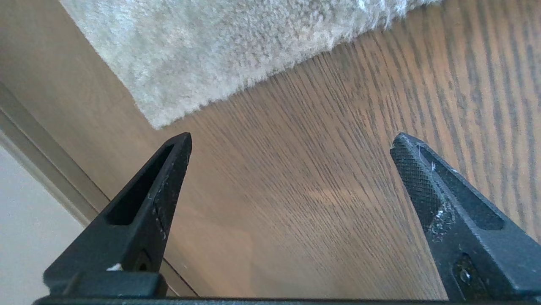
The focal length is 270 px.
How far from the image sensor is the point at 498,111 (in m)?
0.132

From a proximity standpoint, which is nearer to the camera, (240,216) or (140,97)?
(140,97)

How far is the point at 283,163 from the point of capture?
24.2cm

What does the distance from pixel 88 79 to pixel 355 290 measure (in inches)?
16.37

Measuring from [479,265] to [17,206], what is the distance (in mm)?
704

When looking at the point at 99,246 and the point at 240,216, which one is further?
the point at 240,216

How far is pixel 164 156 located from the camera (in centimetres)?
9.8

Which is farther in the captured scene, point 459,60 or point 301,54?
point 301,54

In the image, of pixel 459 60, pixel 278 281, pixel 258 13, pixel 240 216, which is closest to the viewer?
pixel 459 60

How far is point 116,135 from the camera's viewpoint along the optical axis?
0.400 meters

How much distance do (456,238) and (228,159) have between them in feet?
0.757

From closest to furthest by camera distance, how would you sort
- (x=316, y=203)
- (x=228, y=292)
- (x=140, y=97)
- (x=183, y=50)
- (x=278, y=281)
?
(x=183, y=50) < (x=316, y=203) < (x=140, y=97) < (x=278, y=281) < (x=228, y=292)

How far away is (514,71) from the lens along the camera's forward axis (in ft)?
0.395

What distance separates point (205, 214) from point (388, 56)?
13.39 inches

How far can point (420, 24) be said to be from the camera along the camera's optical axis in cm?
12.8

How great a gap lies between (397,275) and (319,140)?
15.3 cm

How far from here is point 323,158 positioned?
8.41 inches

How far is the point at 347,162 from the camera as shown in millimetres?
203

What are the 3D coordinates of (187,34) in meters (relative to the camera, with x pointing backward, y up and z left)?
(-0.194, 0.087, 0.060)

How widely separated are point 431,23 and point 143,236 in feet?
0.484

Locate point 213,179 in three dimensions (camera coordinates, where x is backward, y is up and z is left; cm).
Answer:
(-32.8, -2.9, 7.0)

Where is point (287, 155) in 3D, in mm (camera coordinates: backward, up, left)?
(-233, 0, -14)

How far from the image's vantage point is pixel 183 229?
49.6cm
